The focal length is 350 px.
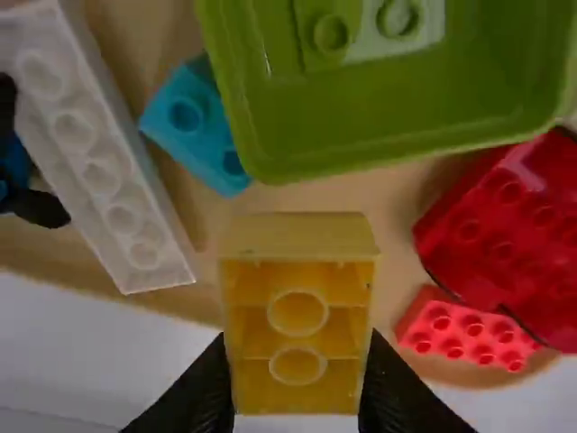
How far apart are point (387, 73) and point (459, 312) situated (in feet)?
0.366

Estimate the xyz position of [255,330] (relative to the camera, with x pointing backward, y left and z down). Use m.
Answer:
(-0.082, 0.010, 0.026)

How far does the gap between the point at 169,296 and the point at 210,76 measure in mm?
100

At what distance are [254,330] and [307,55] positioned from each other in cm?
6.8

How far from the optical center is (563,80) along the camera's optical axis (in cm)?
6.4

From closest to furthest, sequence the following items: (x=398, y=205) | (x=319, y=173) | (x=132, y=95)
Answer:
1. (x=319, y=173)
2. (x=132, y=95)
3. (x=398, y=205)

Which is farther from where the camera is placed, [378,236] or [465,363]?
[465,363]

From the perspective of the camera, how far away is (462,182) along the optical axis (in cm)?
11.4

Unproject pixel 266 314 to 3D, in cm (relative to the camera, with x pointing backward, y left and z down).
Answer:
(-8.3, 0.7, 2.2)

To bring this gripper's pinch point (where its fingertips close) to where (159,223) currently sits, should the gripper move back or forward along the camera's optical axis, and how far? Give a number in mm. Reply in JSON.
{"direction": "forward", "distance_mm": 26}

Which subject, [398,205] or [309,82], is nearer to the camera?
[309,82]

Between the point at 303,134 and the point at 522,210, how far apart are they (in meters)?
0.080

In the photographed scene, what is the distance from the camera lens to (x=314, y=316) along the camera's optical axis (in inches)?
3.11

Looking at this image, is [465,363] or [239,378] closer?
[239,378]

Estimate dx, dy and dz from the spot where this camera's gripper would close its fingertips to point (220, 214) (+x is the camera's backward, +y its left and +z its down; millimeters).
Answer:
(-39, 29, -37)

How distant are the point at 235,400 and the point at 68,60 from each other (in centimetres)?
9.9

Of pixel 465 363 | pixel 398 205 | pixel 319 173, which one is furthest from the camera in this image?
pixel 465 363

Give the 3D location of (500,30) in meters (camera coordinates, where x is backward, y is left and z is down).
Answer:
(-0.074, -0.043, -0.040)

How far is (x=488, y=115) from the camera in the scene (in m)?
0.073

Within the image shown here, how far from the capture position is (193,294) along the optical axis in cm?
15.3

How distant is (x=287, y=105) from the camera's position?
85 mm

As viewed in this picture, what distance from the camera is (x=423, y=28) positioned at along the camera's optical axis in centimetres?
8.4

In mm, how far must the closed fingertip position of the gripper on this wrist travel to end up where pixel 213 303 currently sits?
72

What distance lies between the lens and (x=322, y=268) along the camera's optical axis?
0.251 feet

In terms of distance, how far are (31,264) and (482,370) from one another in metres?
0.214

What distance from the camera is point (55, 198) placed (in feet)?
0.400

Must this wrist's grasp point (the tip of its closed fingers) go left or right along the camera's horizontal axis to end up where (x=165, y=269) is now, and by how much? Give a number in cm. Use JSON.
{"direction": "left", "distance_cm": 5.0}
